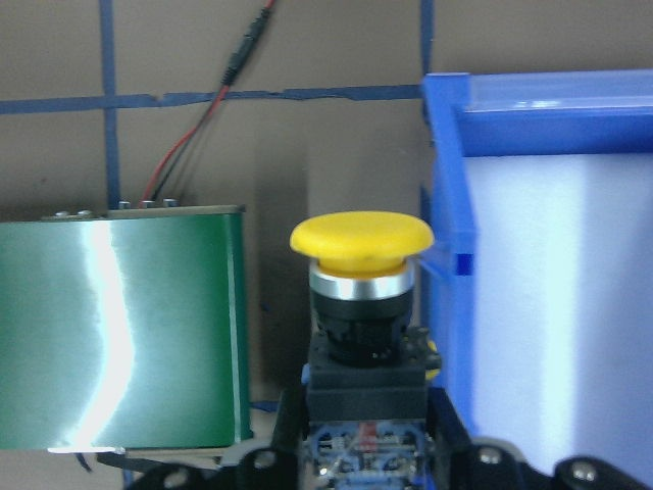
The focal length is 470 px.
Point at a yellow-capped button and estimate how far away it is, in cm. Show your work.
Location: (354, 244)
Edge pixels: (290, 243), (432, 243)
Apparent size = 432 − 290 = 142 px
Actual size ≈ 4.3 cm
Depth = focal length × actual size ÷ apparent size = 470 × 4.3 ÷ 142 = 14.2 cm
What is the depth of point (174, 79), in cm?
35.1
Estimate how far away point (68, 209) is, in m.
0.37
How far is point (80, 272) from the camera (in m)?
0.30
